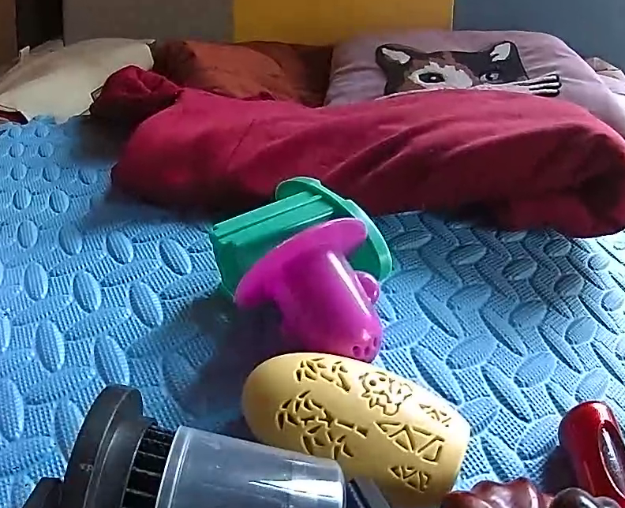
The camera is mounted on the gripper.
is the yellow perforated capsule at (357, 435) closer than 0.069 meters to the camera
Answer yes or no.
No

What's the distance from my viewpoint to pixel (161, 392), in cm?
It's 16.8 centimeters away.

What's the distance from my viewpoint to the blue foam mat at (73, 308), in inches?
Around 7.8 inches.

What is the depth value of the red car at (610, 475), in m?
Depth: 0.132 meters.

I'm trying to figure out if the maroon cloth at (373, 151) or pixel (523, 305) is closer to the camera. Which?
It looks like pixel (523, 305) is nearer.

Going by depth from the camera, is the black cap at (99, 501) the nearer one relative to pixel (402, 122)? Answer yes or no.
Yes

